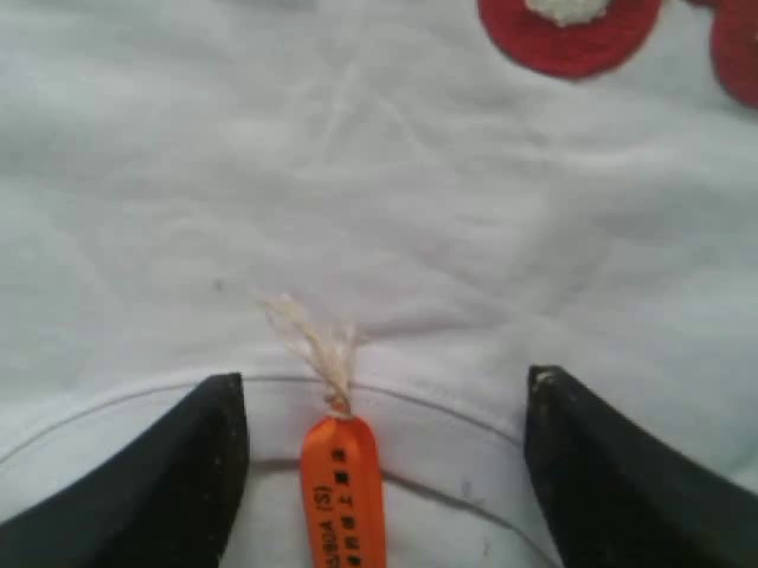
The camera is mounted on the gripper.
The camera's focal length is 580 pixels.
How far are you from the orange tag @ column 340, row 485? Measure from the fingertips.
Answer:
About 0.02m.
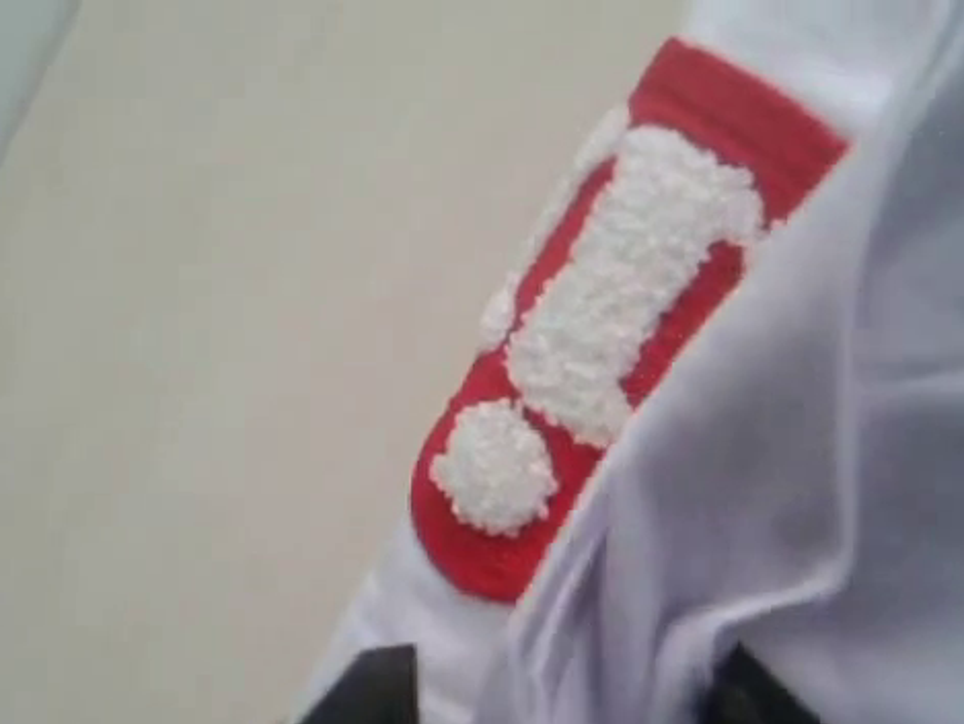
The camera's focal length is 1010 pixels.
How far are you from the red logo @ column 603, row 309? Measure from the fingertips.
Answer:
About 0.07m.
